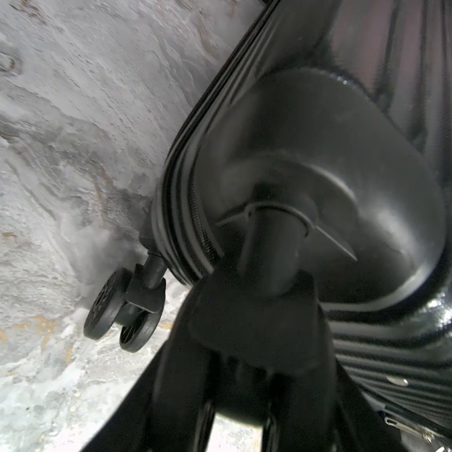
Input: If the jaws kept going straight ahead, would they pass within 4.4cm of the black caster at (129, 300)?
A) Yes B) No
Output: B
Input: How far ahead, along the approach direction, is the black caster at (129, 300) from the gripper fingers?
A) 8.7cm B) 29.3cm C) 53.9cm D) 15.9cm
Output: A
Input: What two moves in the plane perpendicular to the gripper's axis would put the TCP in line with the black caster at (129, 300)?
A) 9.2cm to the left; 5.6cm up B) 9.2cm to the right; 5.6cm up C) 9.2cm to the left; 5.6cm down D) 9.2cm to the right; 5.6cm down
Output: C
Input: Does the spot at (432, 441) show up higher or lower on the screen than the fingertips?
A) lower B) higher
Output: A
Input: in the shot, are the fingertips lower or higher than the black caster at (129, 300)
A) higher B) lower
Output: B
